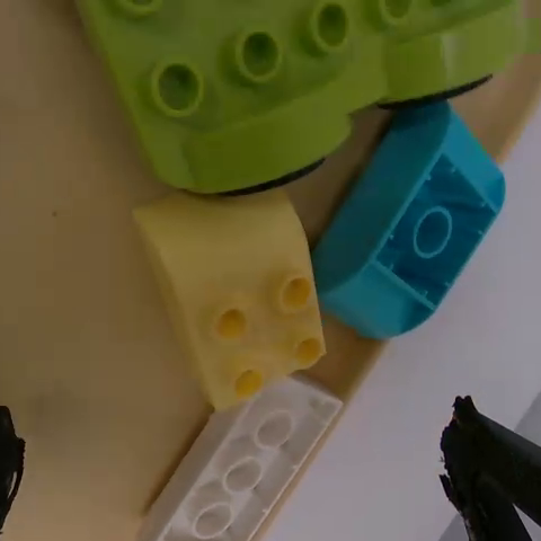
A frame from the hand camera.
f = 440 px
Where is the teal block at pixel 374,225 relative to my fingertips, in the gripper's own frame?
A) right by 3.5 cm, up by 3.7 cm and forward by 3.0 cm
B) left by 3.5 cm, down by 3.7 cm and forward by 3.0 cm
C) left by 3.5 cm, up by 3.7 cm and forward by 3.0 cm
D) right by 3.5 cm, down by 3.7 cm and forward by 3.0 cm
A
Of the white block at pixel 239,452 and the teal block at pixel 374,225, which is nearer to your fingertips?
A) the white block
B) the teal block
A
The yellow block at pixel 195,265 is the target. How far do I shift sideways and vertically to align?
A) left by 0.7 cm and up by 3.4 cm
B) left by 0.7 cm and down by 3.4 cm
A
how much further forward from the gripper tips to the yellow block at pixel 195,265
1.3 cm
